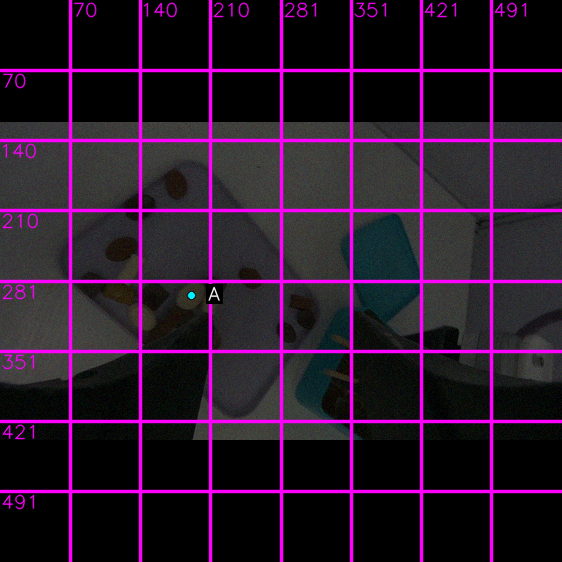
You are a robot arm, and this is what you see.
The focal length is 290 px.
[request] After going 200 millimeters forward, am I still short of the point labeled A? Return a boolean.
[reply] false
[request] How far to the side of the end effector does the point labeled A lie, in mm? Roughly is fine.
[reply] 114 millimeters to the left
